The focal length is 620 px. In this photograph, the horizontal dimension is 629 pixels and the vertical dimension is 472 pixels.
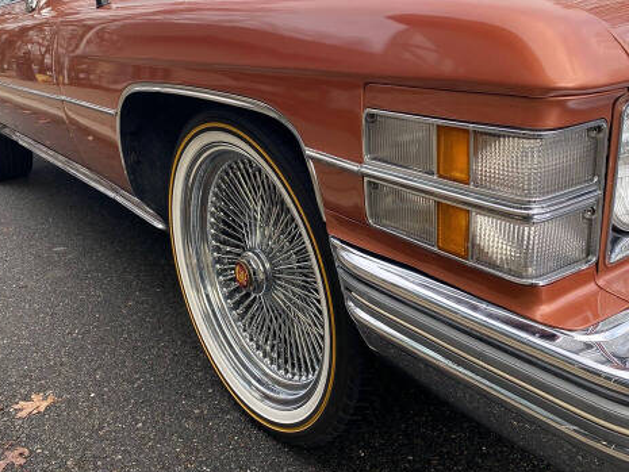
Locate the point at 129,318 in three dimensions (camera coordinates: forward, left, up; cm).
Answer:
(253, 76, -34)

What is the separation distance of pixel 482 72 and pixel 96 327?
203 centimetres

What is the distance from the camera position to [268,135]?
1451 millimetres

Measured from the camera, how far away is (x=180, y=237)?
6.81ft

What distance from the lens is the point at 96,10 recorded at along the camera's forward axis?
6.60 feet

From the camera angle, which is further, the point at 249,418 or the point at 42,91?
the point at 42,91

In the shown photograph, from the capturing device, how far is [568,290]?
1018mm

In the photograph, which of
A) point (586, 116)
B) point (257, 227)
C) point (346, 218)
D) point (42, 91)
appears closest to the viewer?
point (586, 116)

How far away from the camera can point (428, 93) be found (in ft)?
3.22

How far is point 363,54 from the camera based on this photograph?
1.06 m

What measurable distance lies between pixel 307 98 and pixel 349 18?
0.58 feet

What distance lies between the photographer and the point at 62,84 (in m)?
2.30

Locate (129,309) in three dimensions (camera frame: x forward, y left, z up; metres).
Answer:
(2.61, 0.78, -0.31)

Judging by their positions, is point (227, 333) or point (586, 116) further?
point (227, 333)

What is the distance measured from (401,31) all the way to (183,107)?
1.04 m

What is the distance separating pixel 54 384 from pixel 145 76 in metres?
1.13

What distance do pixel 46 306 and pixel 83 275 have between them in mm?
314

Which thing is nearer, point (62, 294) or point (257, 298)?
point (257, 298)

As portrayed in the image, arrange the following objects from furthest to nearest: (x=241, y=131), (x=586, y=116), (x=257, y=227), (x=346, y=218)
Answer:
(x=257, y=227) > (x=241, y=131) > (x=346, y=218) > (x=586, y=116)

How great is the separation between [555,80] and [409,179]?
304 mm

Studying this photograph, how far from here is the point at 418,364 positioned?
1.19 metres

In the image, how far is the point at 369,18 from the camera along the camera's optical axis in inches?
41.8

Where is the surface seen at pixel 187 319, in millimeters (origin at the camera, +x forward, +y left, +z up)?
(2511, 514, -337)
